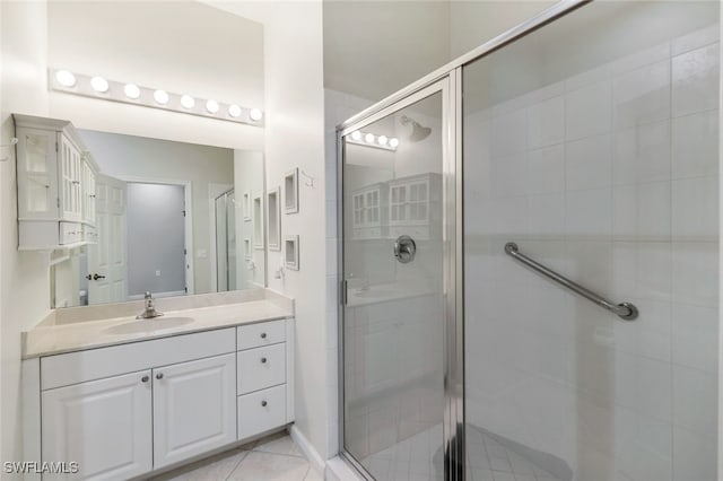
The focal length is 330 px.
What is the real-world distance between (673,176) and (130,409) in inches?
100

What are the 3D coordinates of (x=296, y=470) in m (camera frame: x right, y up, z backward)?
(-0.36, -1.27, -1.82)

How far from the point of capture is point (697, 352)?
1204 millimetres

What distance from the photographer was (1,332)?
1206mm

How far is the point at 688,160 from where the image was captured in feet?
3.91

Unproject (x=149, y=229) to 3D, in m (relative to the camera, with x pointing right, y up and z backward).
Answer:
(-1.43, 0.07, -2.21)

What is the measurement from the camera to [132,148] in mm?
2129

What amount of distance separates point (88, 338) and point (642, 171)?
259 centimetres

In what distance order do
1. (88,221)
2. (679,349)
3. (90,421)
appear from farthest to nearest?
1. (88,221)
2. (90,421)
3. (679,349)

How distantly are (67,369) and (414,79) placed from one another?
2.44m

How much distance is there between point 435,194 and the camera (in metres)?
1.36

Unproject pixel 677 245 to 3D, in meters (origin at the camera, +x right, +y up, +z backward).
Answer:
(1.17, -0.02, -1.22)

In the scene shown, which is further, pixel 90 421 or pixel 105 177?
pixel 105 177

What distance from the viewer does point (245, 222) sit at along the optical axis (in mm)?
2510

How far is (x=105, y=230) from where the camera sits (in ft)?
6.70

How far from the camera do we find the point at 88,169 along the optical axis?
6.34 ft

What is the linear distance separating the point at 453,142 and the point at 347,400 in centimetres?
139

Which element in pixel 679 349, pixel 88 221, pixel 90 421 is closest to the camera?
pixel 679 349

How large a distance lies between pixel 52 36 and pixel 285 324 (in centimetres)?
215

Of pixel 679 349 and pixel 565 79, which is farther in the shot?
pixel 565 79

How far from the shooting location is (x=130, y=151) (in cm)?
212

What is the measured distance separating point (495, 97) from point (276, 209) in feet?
5.09

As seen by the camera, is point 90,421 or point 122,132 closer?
point 90,421
